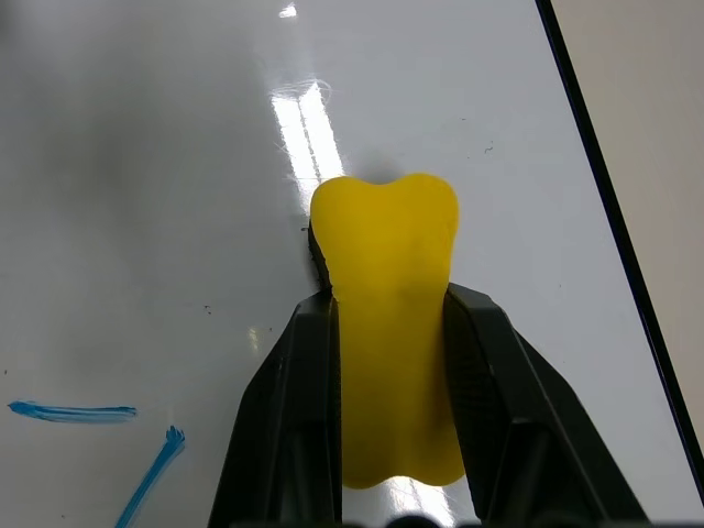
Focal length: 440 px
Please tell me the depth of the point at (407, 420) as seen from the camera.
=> ~8.9cm.
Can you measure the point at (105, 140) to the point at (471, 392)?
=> ~10.6cm.
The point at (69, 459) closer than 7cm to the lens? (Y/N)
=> N.
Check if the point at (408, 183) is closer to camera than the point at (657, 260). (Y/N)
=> Y.
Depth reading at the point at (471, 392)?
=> ~7.5cm.
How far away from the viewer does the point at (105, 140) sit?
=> ~11.1cm.
